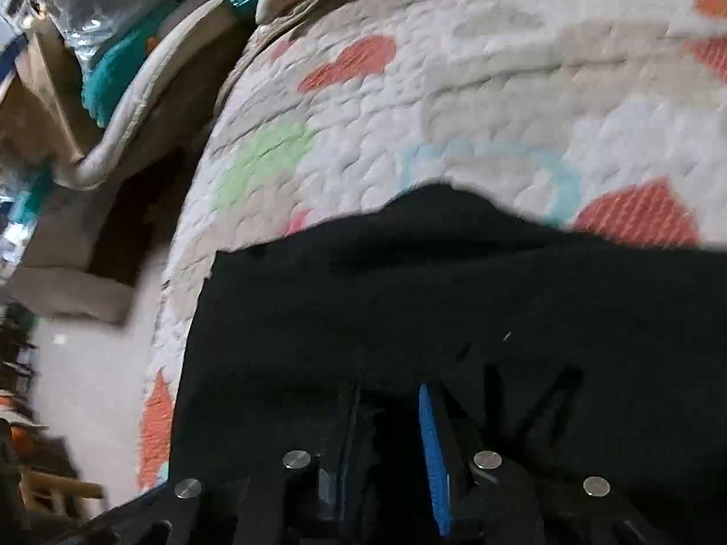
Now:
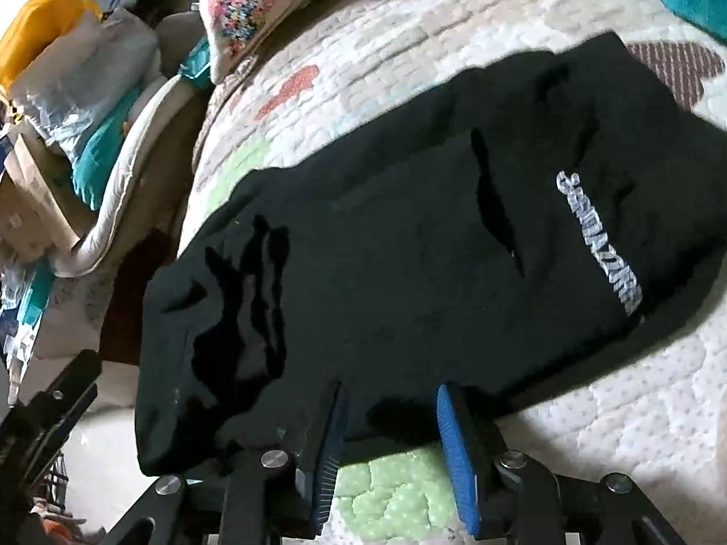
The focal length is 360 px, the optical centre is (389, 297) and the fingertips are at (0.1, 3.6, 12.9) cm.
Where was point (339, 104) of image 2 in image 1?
[416, 120]
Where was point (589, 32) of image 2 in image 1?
out of view
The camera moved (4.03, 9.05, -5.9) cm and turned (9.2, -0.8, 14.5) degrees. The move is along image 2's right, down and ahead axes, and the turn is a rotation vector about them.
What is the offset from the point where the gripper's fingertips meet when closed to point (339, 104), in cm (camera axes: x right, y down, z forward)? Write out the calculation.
In image 1: (416, 120)
Lens distortion: too large to triangulate
Estimated depth ≈ 27.9 cm
Right of the camera ≈ -4.4 cm
Down from the camera ≈ -16.8 cm
From the fingertips = (right, down, depth) - fingertips = (-4.4, -16.8, 27.9) - (0.1, 3.6, 12.9) = (-4.5, -20.4, 15.0) cm
Between the fingers? no
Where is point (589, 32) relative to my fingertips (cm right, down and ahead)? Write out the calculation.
In image 1: out of view, so can't triangulate
Estimated depth ≈ 16.7 cm
Right of the camera ≈ 13.7 cm
Down from the camera ≈ -18.1 cm
From the fingertips = (right, down, depth) - fingertips = (13.7, -18.1, 16.7) - (0.1, 3.6, 12.9) = (13.6, -21.7, 3.8) cm
Between the fingers? no
